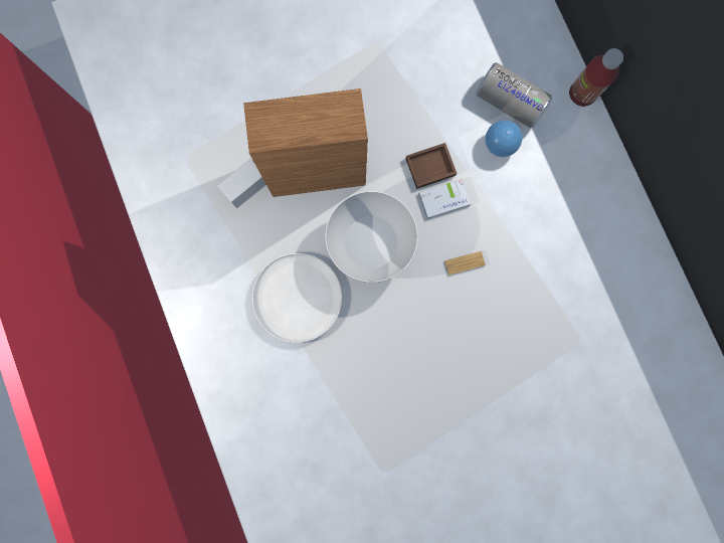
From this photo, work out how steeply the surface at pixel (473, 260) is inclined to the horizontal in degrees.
0
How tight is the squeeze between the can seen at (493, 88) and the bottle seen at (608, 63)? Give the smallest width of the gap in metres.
0.050
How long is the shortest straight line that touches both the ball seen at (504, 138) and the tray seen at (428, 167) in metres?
0.066
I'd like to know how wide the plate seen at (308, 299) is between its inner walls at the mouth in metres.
0.154
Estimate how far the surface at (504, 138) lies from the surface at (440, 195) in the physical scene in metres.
0.147
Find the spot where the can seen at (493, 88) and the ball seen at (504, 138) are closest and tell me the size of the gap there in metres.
0.013
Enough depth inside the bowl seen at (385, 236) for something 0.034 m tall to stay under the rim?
yep
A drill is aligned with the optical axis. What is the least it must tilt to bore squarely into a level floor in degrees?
7
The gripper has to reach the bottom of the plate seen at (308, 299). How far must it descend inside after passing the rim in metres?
0.012
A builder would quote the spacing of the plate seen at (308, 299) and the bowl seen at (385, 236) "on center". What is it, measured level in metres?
0.163
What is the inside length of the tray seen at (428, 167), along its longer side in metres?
0.066
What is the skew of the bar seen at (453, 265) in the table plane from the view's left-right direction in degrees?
15
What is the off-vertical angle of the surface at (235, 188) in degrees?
89
